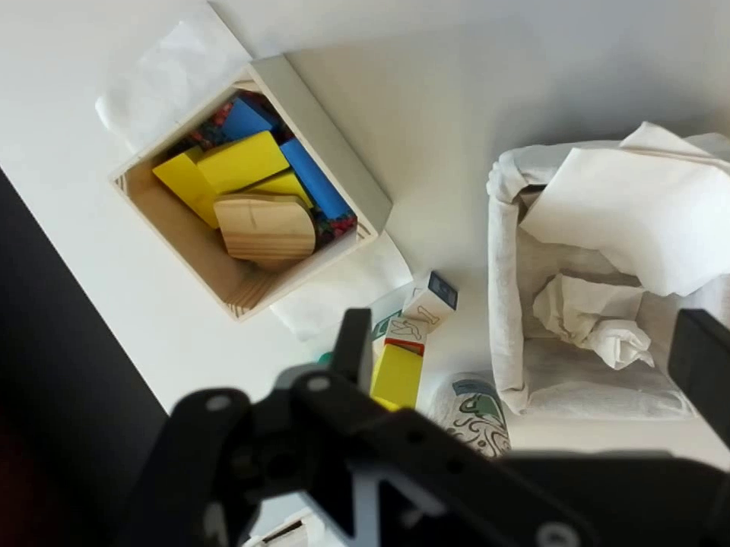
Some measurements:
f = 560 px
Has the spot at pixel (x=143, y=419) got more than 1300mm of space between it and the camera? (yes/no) no
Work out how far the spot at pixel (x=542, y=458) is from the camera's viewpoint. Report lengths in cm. 9.4cm
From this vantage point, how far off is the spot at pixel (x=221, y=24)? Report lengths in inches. 15.2in
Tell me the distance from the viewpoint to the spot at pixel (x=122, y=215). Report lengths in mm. 470mm
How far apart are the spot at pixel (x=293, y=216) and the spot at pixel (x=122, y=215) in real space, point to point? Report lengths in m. 0.156m
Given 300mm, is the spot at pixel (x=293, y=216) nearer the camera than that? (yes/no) no
